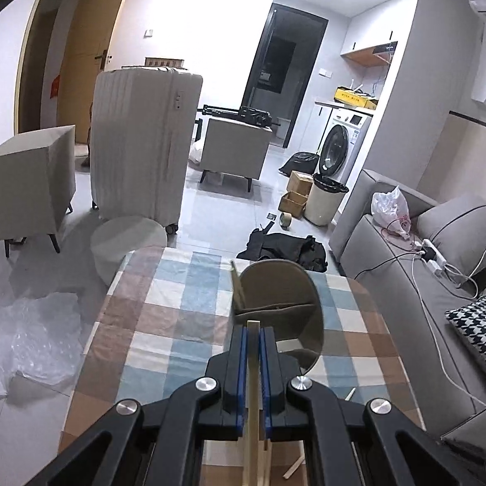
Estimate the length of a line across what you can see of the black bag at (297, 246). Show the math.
Real span: about 35.8 cm
Opposite edges: (249, 239), (325, 251)
Span in pixels = sqrt((325 - 249)^2 + (251 - 239)^2) = 77 px
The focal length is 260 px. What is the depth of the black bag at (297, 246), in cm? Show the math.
Depth = focal length * real span / span in pixels = 260 * 35.8 / 77 = 120.9 cm
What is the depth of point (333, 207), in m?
1.531
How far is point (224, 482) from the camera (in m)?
0.229
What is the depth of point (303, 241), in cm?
117.5
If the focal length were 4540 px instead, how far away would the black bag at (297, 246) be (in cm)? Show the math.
Depth = focal length * real span / span in pixels = 4540 * 35.8 / 77 = 2110.8 cm
